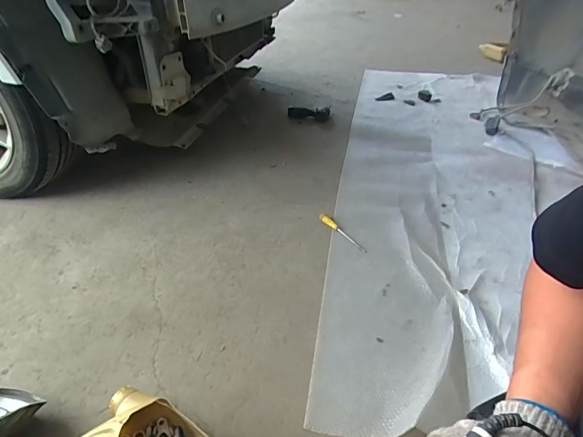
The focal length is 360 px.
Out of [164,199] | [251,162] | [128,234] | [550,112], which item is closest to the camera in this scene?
[128,234]

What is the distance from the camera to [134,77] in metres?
1.19

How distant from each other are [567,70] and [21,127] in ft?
7.75

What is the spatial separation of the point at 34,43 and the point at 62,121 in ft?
0.71

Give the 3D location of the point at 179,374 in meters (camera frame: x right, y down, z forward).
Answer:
(-0.240, 0.335, 0.768)

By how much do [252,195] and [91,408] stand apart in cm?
78.5

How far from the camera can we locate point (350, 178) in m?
1.39

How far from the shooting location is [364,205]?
1.25 metres

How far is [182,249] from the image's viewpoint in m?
1.08

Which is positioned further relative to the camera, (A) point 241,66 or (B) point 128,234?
(A) point 241,66

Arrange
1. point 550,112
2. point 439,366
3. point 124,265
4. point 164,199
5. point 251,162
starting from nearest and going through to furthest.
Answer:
point 439,366 → point 124,265 → point 164,199 → point 251,162 → point 550,112

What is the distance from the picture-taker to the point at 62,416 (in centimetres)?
70.6

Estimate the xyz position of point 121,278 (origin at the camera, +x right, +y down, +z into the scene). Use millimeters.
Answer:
(-469, 166, 992)

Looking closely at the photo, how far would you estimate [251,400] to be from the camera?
2.388ft

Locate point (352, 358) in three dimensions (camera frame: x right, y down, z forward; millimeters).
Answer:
(137, 314, 804)

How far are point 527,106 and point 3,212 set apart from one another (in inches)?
92.34

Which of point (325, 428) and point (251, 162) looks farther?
point (251, 162)

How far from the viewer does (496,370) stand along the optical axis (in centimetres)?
78.2

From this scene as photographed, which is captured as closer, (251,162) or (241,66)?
(251,162)

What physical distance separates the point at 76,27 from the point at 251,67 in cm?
139.8

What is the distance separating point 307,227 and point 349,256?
0.589 feet

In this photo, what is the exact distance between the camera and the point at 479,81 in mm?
2392

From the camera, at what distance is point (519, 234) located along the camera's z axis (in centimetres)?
113.5
